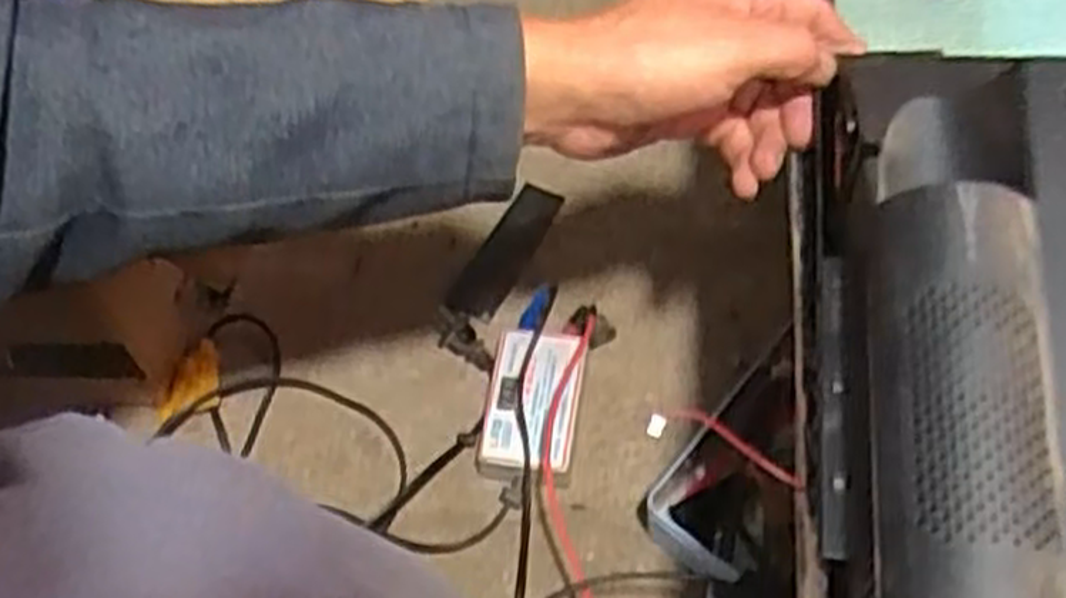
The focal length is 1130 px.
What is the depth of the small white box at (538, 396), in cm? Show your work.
Edge pixels: (531, 331), (509, 480)
Real size: about 9.8 cm
Apparent size = sqrt((531 - 509)^2 + (480 - 331)^2) = 151 px
Distance from the camera = focal length * real size / apparent size = 1130 * 9.8 / 151 = 73.3 cm
